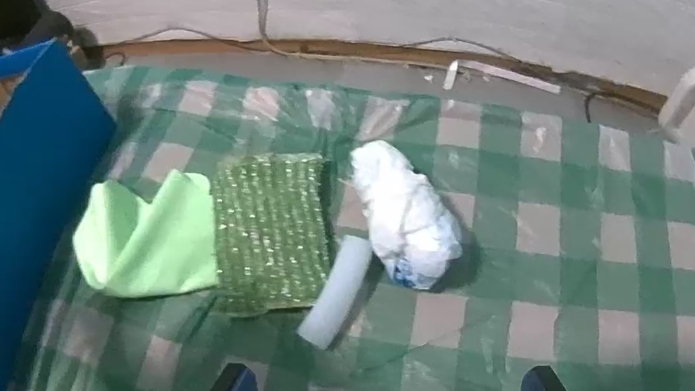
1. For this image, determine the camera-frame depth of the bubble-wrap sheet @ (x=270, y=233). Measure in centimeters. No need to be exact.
roughly 27 centimeters
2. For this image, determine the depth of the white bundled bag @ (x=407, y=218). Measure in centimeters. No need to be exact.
roughly 24 centimeters
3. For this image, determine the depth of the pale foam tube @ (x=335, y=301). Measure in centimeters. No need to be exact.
roughly 25 centimeters
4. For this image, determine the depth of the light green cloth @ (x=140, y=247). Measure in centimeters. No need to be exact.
roughly 26 centimeters
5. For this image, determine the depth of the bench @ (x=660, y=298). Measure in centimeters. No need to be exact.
roughly 26 centimeters
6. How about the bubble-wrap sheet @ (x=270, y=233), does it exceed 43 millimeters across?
yes
